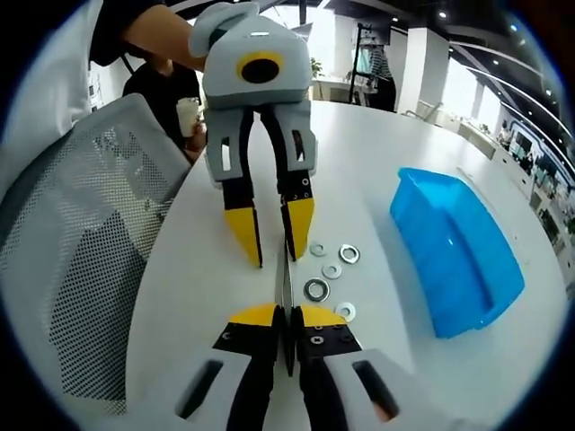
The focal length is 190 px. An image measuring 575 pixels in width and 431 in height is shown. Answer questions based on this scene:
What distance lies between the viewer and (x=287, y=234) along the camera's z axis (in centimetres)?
14.6

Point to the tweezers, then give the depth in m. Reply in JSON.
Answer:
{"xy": [287, 279], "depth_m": 0.141}

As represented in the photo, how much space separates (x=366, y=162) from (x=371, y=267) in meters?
0.190

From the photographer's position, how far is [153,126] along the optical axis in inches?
7.48

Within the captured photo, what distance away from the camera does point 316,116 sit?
17.79 inches

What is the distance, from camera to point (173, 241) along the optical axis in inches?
6.32

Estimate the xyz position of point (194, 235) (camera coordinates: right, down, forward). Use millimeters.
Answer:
(-91, 14, 167)

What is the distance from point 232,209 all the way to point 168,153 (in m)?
0.186

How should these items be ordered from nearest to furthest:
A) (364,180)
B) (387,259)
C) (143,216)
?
(387,259) → (143,216) → (364,180)

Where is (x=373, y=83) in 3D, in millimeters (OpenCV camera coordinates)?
(976, -1586, 1609)

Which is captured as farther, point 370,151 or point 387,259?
point 370,151

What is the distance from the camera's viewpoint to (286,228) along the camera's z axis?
0.479ft

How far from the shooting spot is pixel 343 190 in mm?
221

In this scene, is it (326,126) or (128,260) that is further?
(326,126)

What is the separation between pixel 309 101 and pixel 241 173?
0.082 meters

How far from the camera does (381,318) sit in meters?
0.117

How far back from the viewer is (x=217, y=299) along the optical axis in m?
0.126

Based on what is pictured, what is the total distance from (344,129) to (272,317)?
1.361 feet
